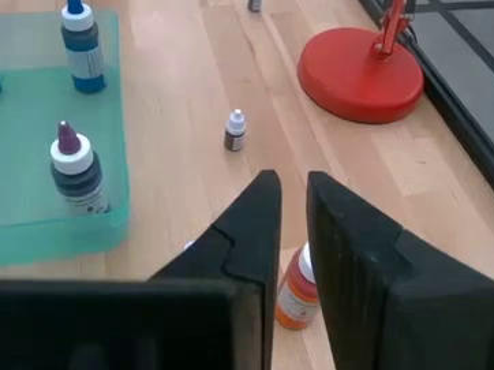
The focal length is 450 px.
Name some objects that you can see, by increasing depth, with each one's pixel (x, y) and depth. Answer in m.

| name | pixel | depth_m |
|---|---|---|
| orange bottle | [298, 301] | 0.308 |
| dark purple bottle | [75, 168] | 0.312 |
| small dropper bottle | [235, 126] | 0.424 |

